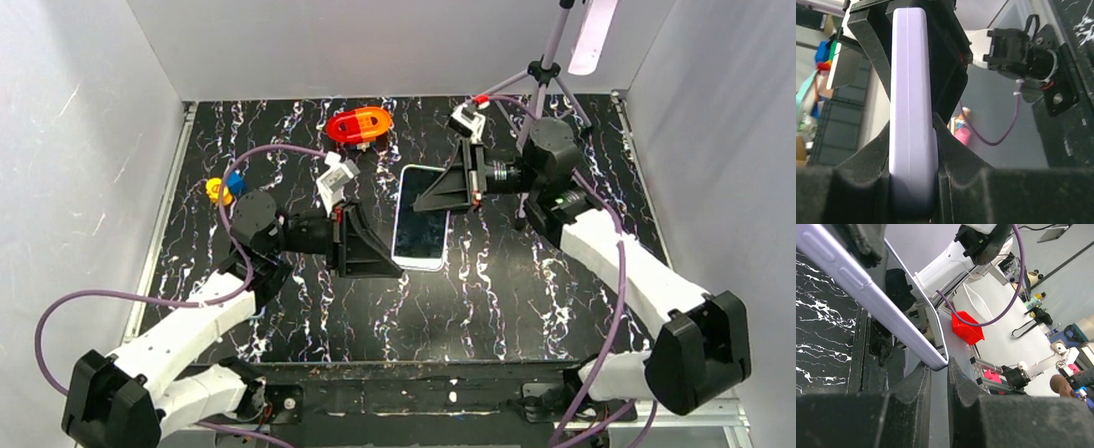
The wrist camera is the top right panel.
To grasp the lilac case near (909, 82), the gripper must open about 1.2 centimetres.
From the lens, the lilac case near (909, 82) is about 9.0 centimetres away.
